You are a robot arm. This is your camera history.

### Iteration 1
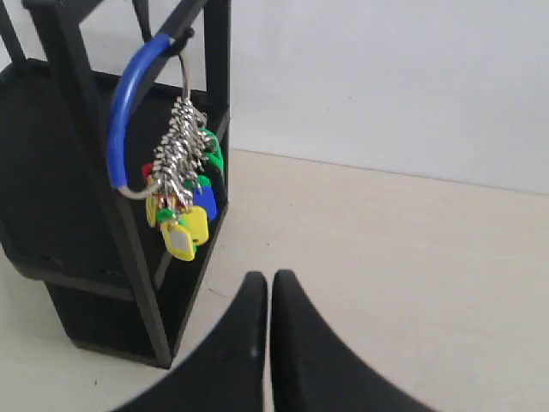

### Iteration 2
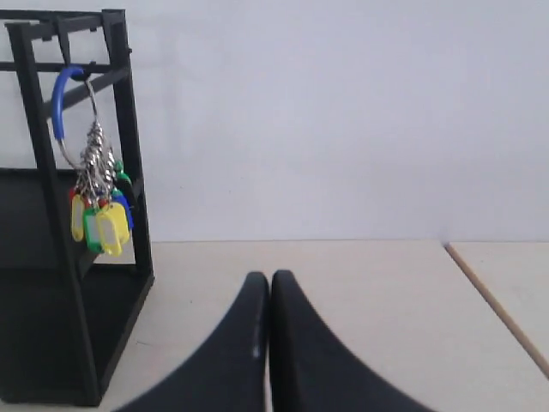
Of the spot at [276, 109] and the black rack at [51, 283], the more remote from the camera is the spot at [276, 109].
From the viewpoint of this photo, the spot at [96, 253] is 0.43 meters away.
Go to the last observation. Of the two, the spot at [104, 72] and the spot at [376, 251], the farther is the spot at [376, 251].
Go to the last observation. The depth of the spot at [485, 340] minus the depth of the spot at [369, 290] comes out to -0.09 meters.
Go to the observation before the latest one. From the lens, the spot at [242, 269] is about 0.52 meters away.
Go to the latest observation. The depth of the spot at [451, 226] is 0.76 meters.
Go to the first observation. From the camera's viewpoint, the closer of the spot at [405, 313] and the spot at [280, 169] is the spot at [405, 313].
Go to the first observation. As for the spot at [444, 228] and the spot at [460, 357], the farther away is the spot at [444, 228].
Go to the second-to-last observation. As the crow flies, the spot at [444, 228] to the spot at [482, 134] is 0.13 meters.
